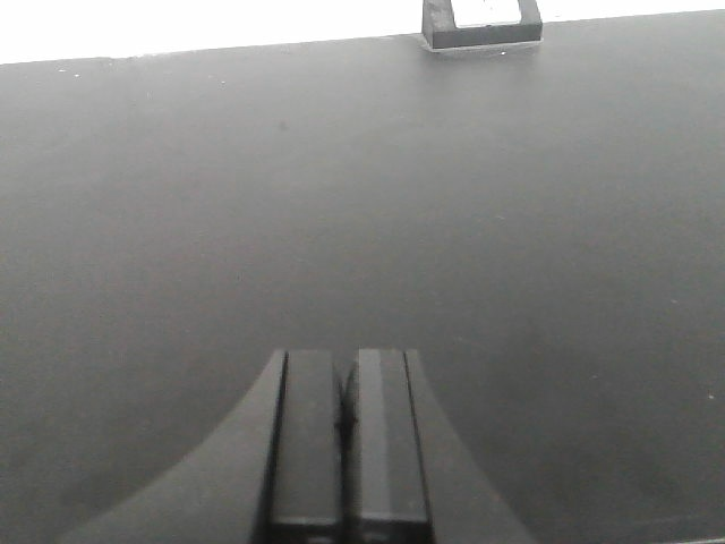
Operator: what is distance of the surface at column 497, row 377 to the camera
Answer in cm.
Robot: Approximately 28.0 centimeters.
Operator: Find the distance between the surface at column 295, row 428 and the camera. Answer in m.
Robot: 0.091 meters or so.
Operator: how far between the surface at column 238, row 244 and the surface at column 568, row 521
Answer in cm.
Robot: Roughly 26.9 centimeters in a straight line.
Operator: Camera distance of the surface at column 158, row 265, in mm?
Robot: Maybe 385 millimeters.
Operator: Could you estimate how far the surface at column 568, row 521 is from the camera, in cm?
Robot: 21.8 centimeters, roughly.
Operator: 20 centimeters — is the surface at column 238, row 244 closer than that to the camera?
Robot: No
